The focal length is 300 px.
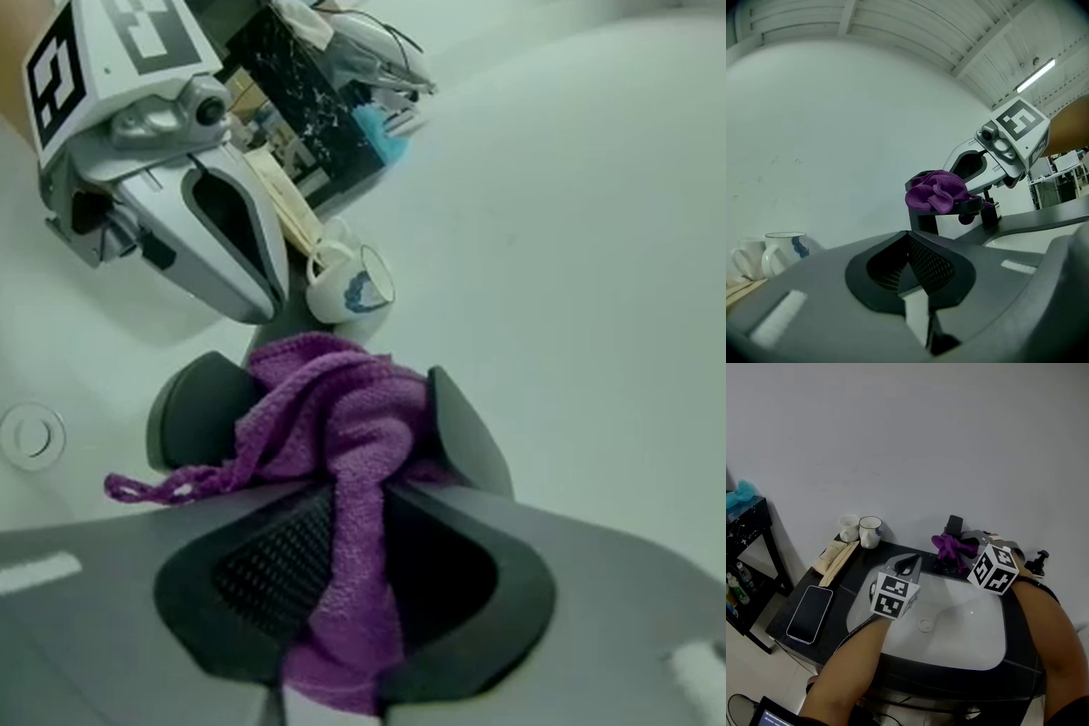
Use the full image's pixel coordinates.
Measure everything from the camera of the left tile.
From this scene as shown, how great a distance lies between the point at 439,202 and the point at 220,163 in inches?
16.02

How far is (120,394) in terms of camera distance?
25.7 centimetres

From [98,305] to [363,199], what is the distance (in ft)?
2.066

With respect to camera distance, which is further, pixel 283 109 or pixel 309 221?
pixel 283 109

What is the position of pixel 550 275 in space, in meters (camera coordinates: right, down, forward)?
(0.179, -0.079, 0.252)

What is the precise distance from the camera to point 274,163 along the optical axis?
1.116 ft

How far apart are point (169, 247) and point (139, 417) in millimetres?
222

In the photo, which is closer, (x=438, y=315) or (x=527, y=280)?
(x=527, y=280)

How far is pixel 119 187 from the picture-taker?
10.1cm

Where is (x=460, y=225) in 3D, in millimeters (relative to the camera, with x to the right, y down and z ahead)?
(138, -191, 385)

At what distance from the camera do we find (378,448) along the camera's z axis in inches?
3.95

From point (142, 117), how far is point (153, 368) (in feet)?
0.834

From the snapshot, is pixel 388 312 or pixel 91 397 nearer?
pixel 91 397

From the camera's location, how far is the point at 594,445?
163mm

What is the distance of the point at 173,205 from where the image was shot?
12.0cm

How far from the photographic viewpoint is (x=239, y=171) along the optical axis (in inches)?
6.18

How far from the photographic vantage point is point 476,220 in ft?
1.214
